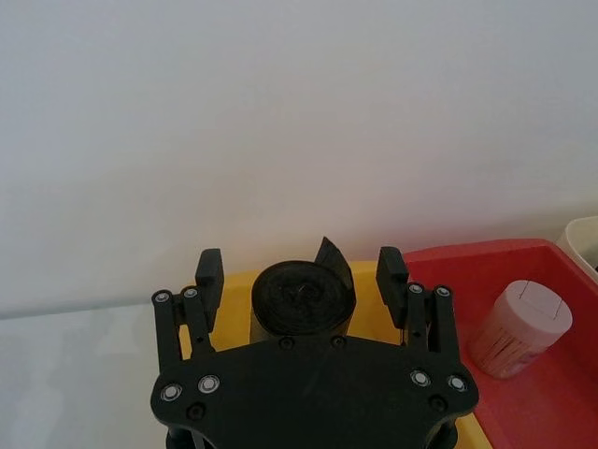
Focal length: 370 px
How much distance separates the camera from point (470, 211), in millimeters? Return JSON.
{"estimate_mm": 376}
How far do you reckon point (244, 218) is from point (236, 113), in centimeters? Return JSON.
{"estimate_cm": 9.6}
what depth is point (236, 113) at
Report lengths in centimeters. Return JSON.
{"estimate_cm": 25.4}
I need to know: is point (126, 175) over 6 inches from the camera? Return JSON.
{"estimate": true}
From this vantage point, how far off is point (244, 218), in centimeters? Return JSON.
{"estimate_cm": 31.8}
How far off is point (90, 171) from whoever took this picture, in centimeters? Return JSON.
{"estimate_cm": 26.1}
